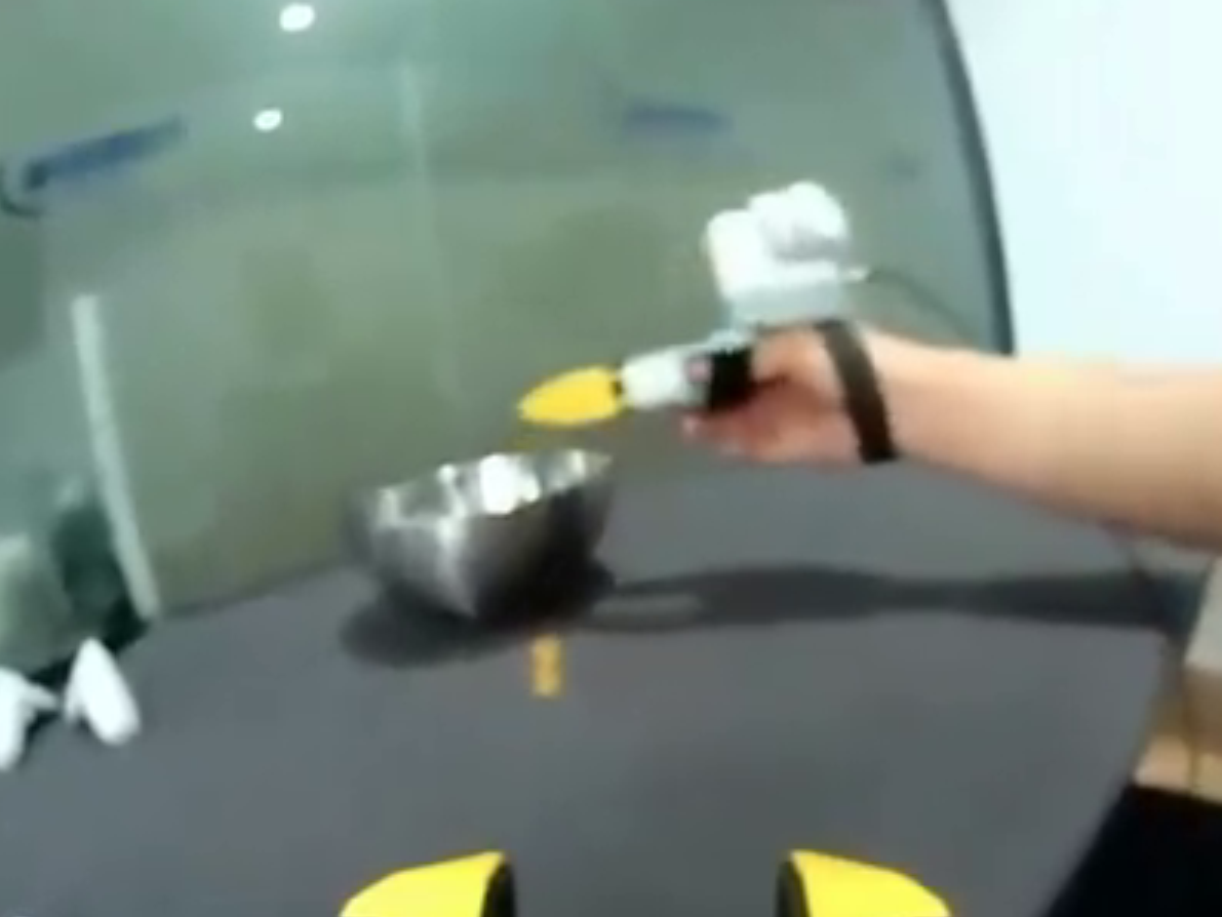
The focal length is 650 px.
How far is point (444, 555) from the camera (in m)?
0.374
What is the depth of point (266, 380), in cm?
61.8
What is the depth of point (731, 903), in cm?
18.7
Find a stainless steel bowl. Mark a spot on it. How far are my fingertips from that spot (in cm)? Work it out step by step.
Where the fingertips would meet: at (634, 799), depth ≈ 12.4 cm
Stainless steel bowl: at (481, 540), depth ≈ 37.2 cm
Forward = object depth − fingertip depth = 37.2 − 12.4 = 24.8 cm
Right of the fingertips ≈ -9.4 cm
Down from the fingertips ≈ -5.5 cm
Straight-line distance = √(forward² + right² + down²) = √(24.8² + (-9.4)² + (-5.5)²) = 27.1 cm
